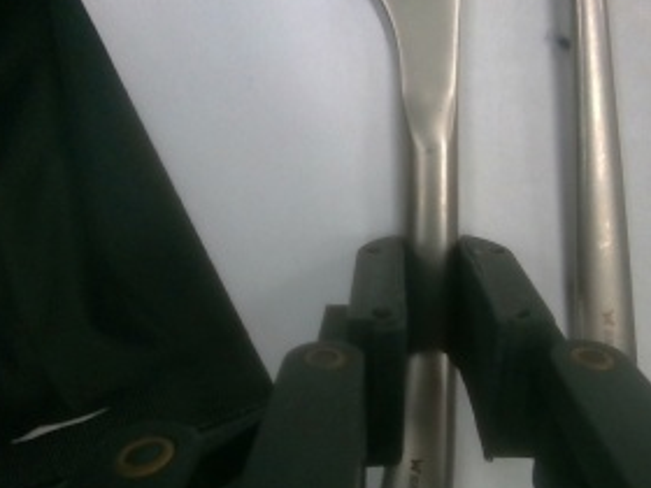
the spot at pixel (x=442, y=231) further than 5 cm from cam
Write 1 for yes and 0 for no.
1

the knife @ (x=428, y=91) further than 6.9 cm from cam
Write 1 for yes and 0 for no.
1

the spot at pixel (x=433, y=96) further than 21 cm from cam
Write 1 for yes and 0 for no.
0

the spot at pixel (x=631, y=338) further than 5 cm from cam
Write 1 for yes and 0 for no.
1

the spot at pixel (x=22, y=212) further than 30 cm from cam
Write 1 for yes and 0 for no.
0

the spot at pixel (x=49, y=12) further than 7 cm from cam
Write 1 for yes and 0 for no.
1

